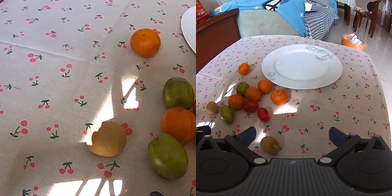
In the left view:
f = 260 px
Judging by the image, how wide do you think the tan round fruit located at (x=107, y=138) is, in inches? Around 1.0 inches.
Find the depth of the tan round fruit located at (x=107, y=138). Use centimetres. Around 18.4 centimetres.
